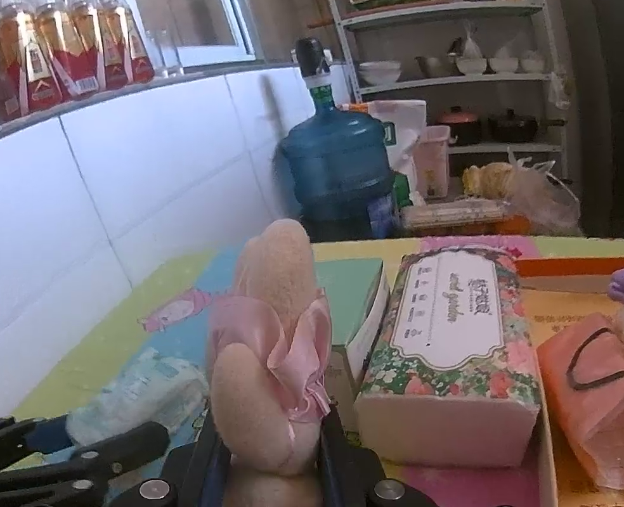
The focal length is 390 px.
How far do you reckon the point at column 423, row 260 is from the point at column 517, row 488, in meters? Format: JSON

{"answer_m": 0.155}

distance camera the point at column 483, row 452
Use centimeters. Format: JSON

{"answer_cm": 15.5}

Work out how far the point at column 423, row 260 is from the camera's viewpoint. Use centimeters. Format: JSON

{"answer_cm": 25.5}

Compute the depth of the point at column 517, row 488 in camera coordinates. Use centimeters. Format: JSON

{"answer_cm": 14.5}

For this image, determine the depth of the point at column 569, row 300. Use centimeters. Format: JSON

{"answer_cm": 25.6}

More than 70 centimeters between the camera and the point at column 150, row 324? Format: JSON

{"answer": false}

